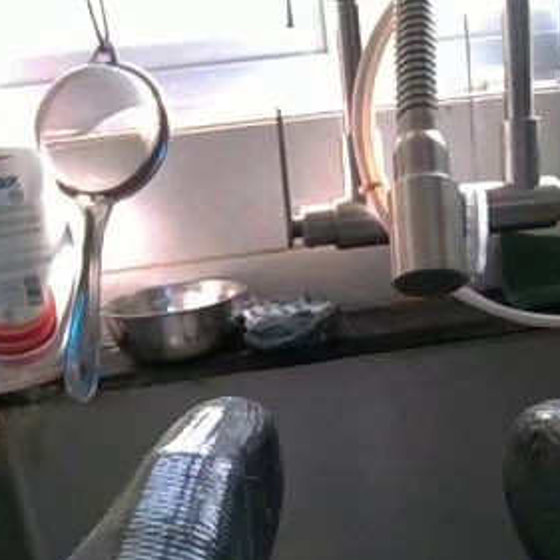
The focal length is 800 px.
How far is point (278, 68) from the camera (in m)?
0.52
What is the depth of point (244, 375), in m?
0.42
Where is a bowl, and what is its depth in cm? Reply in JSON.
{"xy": [176, 321], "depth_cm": 41.7}
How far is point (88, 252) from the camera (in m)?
0.42
